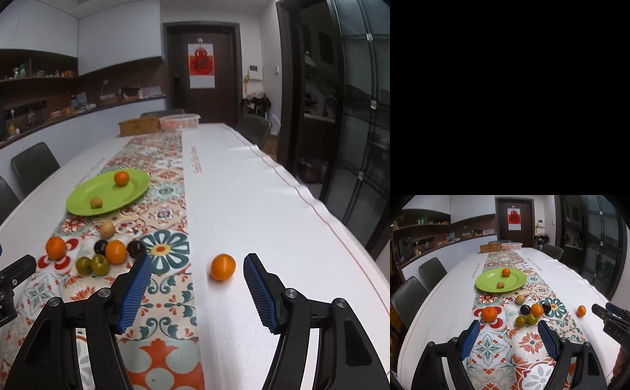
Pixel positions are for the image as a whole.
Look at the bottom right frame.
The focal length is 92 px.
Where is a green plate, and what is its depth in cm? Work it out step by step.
Location: (486, 282)
Edges: (475, 281), (527, 278)
Span in the image = sqrt((527 - 475)^2 + (281 - 278)^2) = 52 px
True span: about 21.9 cm
Distance from the camera = focal length * true span / span in the image = 92 * 21.9 / 52 = 38.7 cm
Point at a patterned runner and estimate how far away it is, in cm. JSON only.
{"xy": [495, 345], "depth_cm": 18.2}
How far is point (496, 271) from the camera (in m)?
0.455
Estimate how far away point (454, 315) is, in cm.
25.2
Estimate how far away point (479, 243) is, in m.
1.702
